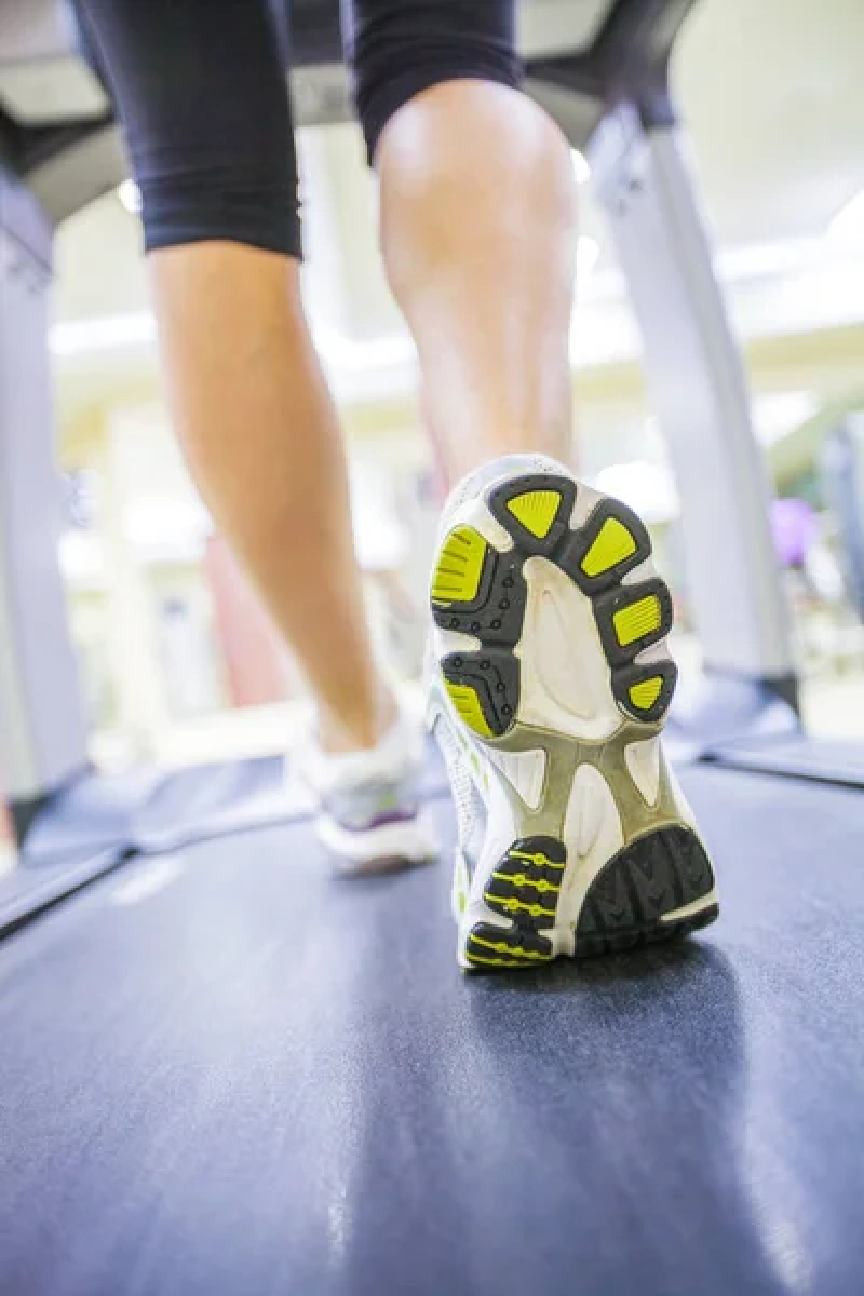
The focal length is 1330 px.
Prompt: How much jaw opening does the white athletic shoe @ (558, 724) require?
Response: 109 millimeters.

Prompt: Looking at the picture, what's the actual width of the vertical support post @ (696, 398)?
Response: 103 millimeters.

Prompt: Report the depth value at the white athletic shoe @ (558, 724).
Response: 633 millimeters.

Prompt: camera to the vertical support post @ (696, 398) distance pls
Response: 1547 millimeters.

